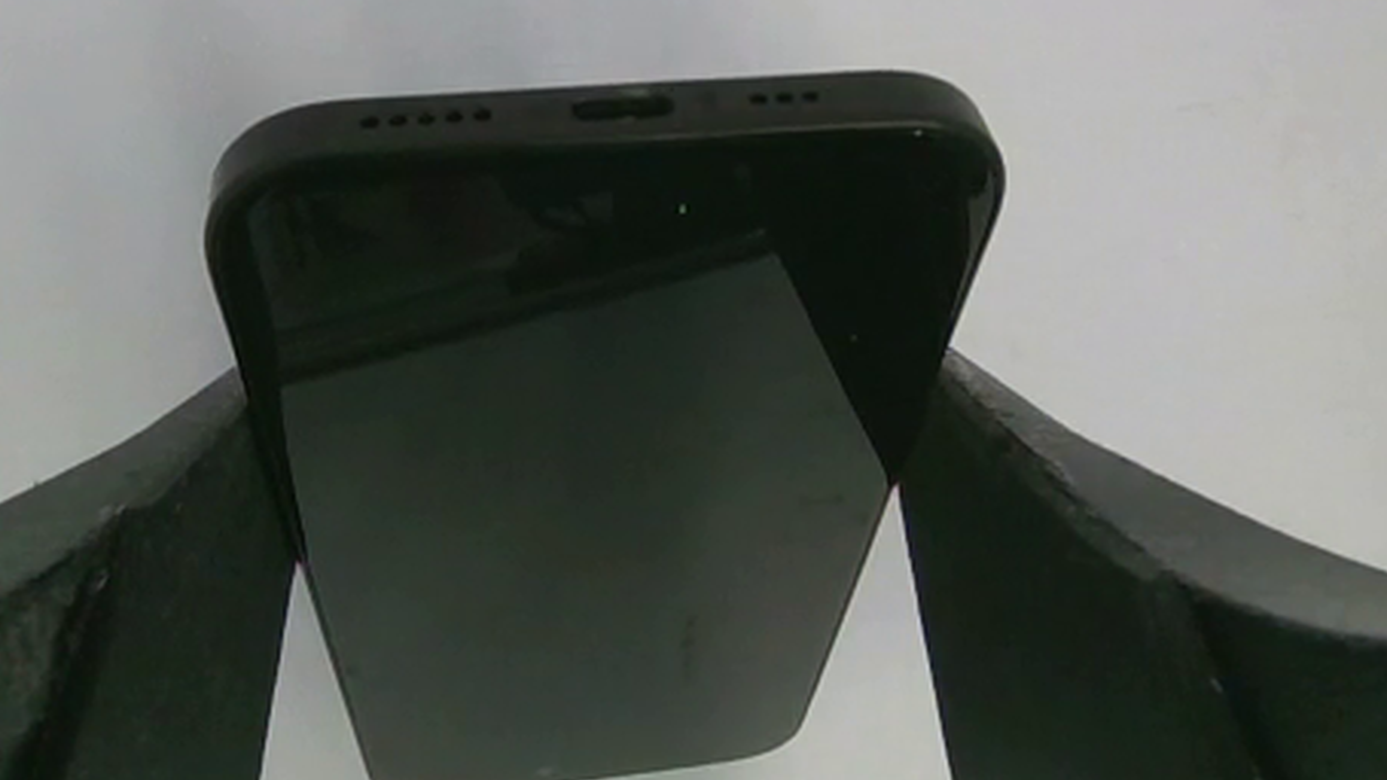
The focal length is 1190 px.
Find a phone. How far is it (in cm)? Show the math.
Pixel: (589, 351)
Edge pixels: (266, 457), (923, 417)
Size in pixels = sqrt((923 - 266)**2 + (457 - 417)**2) = 658 px
Actual size ~ 7.0 cm
Distance = focal length * actual size / size in pixels = 1190 * 7.0 / 658 = 12.7 cm
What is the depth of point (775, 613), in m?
0.156
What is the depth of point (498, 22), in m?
0.234
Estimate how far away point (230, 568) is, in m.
0.109
